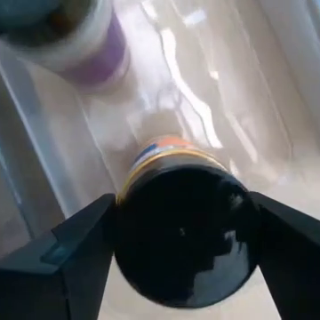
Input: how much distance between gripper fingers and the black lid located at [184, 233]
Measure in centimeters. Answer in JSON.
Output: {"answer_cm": 2.5}
